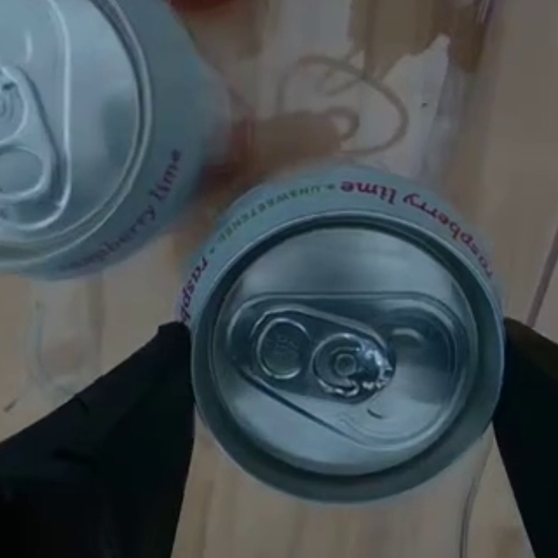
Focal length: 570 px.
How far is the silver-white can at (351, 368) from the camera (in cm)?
9.8
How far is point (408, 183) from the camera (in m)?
0.096
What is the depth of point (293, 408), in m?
0.095
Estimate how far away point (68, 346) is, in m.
0.229
